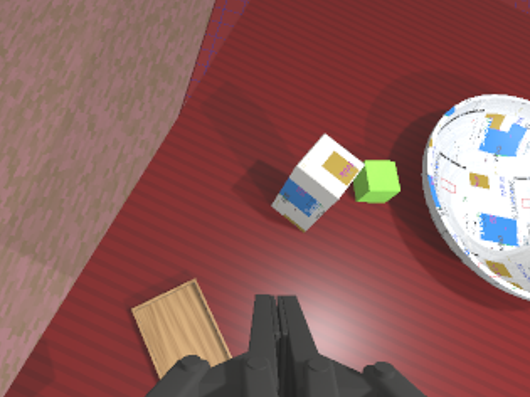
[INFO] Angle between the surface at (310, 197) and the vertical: 0 deg
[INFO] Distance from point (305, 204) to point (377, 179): 0.088 meters
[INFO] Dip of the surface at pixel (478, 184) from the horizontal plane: 0 deg
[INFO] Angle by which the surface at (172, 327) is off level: 0 deg
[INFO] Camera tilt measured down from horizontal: 66 deg
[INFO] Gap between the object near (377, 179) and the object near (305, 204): 0.032 meters
